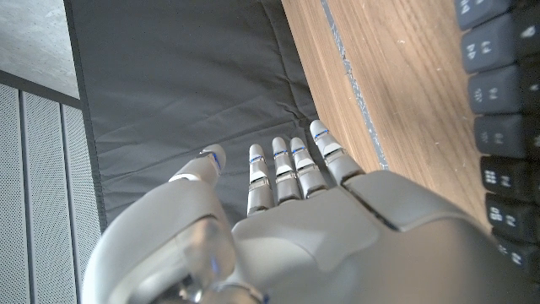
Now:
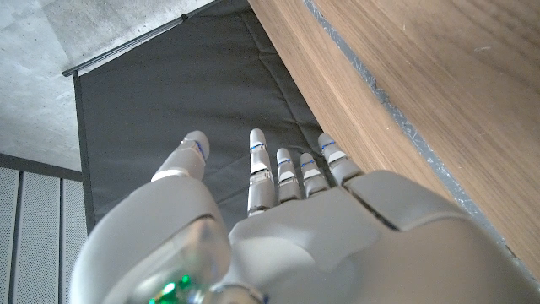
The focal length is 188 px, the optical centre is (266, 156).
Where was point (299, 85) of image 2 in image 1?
[296, 40]
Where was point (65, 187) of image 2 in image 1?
[65, 113]
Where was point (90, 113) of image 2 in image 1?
[84, 39]
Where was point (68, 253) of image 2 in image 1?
[74, 173]
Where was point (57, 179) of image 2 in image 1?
[57, 103]
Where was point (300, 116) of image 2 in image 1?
[292, 74]
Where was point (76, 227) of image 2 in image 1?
[79, 151]
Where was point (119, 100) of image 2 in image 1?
[113, 29]
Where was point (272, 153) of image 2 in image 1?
[261, 107]
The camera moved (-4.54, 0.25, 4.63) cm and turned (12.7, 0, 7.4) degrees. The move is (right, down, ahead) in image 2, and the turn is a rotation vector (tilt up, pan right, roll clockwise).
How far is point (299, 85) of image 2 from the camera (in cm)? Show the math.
Match in image 1: (296, 40)
Lens distortion: small, but non-square pixels can throw off triangulation
Depth ≈ 55.6 cm
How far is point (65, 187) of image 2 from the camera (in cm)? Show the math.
Match in image 1: (65, 113)
Lens distortion: small
With the camera's turn undone = (65, 113) rotated by (-12.7, 0, -7.4) degrees = (66, 181)
Parallax in y = 181 - 187 = -6 px, too small to triangulate
Depth ≈ 115.5 cm
